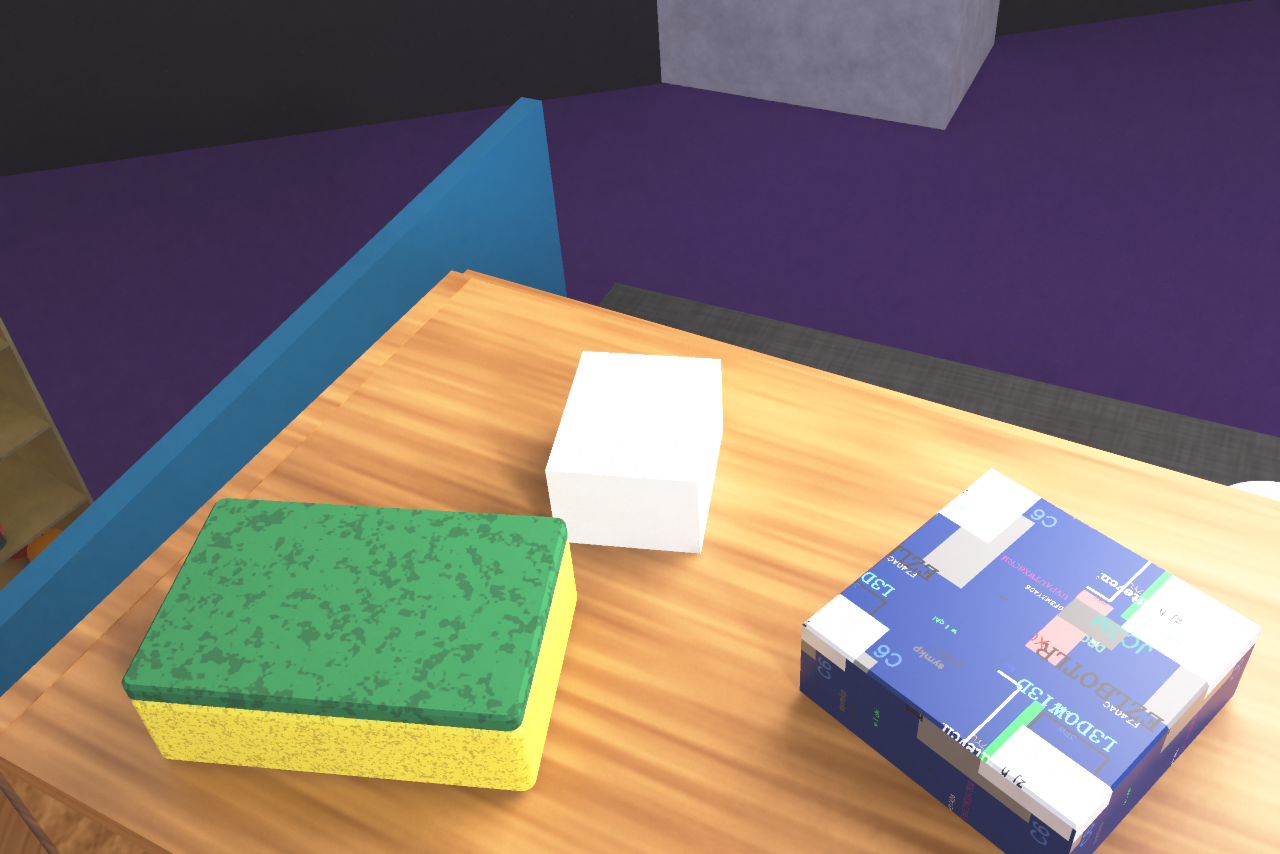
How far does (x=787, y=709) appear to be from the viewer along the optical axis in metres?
0.324

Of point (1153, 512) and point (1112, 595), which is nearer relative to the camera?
point (1112, 595)

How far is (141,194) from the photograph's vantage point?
10.177ft

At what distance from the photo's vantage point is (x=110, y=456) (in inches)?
94.79

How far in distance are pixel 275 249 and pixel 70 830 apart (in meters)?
2.656

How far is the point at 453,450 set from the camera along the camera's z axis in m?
0.403

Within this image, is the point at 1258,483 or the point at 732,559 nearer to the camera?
the point at 732,559

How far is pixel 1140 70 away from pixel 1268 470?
102.52 inches

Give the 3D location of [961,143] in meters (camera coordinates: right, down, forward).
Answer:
(0.762, -0.672, 3.033)

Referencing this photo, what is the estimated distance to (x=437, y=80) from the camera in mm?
3236

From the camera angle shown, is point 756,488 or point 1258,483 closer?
point 756,488

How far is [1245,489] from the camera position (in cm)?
73.6

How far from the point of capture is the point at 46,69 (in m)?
3.051

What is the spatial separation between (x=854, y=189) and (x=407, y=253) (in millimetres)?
2111

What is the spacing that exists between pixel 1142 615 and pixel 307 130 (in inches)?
126.70

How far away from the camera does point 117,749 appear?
1.077 ft

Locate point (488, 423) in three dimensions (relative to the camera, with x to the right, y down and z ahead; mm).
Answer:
(-49, -1, 411)
